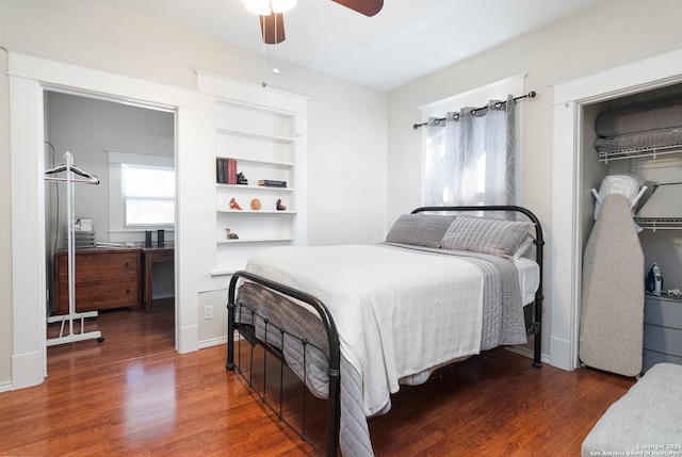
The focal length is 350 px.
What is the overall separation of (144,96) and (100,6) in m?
0.66

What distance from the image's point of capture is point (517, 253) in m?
2.59

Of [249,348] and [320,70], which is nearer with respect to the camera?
[249,348]

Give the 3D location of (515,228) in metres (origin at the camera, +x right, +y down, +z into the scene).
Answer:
(1.28, 0.00, 2.57)

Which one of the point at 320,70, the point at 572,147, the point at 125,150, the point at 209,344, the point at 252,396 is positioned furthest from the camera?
the point at 125,150

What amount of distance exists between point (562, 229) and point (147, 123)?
486 cm

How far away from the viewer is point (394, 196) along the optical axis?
166 inches

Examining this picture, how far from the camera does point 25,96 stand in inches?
90.4

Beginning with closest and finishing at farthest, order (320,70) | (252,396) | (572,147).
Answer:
(252,396) < (572,147) < (320,70)

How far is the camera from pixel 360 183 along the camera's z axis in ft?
13.4

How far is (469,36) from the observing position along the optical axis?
2949mm

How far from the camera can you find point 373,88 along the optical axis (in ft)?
13.6

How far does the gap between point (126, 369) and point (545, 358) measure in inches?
129

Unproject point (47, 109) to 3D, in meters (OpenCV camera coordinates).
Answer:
(-3.26, -1.32, 3.87)

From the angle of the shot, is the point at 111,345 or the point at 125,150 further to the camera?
the point at 125,150

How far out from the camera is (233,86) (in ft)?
10.4

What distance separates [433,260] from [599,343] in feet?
5.01

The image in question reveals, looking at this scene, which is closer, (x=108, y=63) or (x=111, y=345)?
(x=108, y=63)

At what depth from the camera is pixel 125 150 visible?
4.44m

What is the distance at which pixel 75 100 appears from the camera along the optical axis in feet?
13.6

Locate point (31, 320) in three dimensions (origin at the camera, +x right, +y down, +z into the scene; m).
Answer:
(-2.08, 0.62, 2.35)

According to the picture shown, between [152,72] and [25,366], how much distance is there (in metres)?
2.28

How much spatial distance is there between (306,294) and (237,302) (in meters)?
1.05
